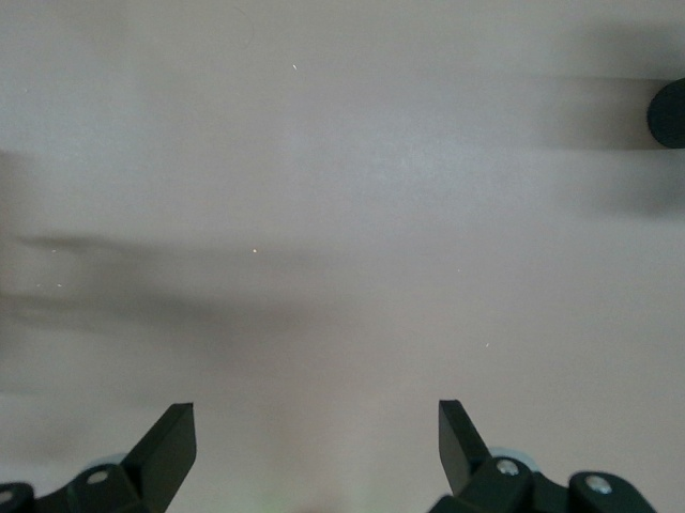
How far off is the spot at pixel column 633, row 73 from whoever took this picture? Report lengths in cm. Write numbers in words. Fifty-nine centimetres.
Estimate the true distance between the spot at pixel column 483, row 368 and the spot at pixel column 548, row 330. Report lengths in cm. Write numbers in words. Twelve centimetres.
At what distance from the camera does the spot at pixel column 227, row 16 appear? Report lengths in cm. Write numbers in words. Fifty-nine centimetres.
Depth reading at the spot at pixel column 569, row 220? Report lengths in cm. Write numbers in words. Sixty-two centimetres.
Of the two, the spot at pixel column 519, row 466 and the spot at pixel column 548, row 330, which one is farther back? The spot at pixel column 548, row 330.
